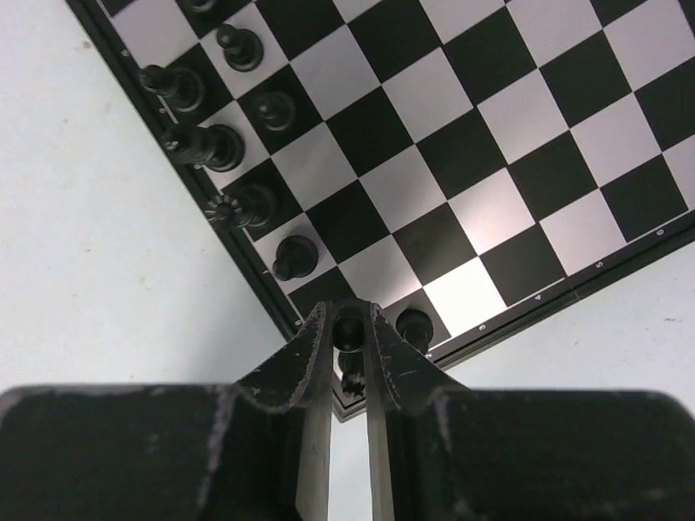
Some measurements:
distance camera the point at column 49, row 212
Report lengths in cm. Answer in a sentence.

It's 27.1 centimeters away.

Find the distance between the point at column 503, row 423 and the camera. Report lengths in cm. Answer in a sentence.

The depth is 3.2 centimeters.

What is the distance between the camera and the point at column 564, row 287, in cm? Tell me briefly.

23.7 centimeters from the camera.

